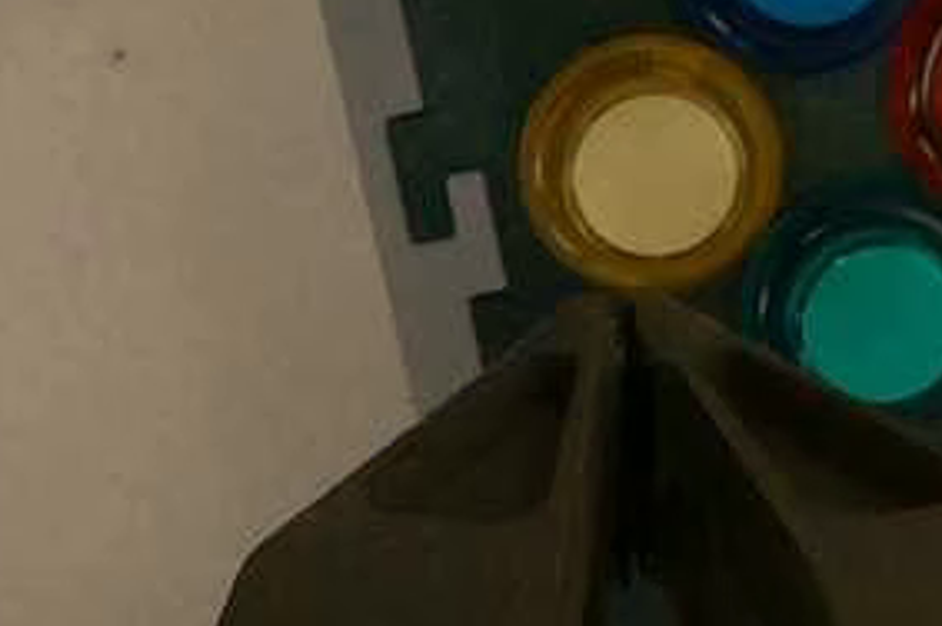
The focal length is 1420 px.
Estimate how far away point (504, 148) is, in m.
0.180
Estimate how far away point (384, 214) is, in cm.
18.2
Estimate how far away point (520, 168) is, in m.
0.177
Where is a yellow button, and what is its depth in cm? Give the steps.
Location: (650, 161)
Edges: (576, 275), (723, 54)
Size in the image = √((723 - 576)² + (275 - 54)²) = 265 px
Real size ≈ 3.3 cm
Depth = focal length · real size / size in the image = 1420 · 3.3 / 265 = 17.7 cm
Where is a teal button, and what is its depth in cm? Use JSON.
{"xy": [877, 314], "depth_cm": 17.3}
